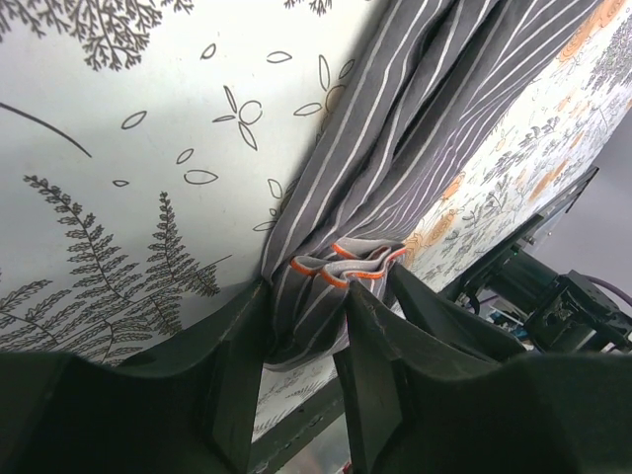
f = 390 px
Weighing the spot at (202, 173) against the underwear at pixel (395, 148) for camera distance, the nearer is the spot at (202, 173).
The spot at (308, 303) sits fourteen centimetres from the camera.
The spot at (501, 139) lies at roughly twenty-four centimetres from the camera.
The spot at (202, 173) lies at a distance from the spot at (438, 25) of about nine centimetres.
